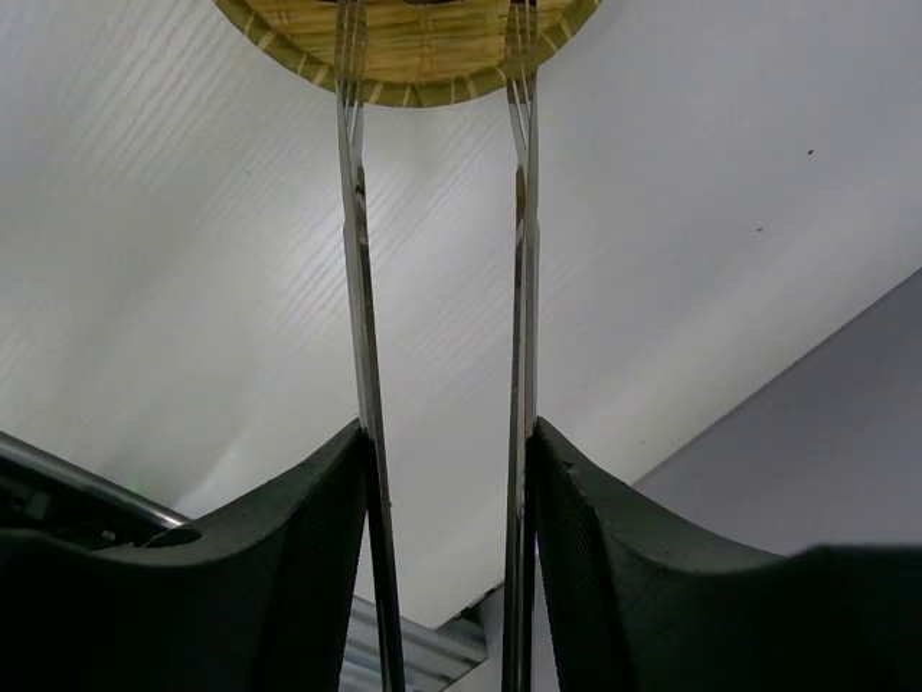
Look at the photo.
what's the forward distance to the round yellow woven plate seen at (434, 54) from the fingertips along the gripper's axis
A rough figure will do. 15 cm
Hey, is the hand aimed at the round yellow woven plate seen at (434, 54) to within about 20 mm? no
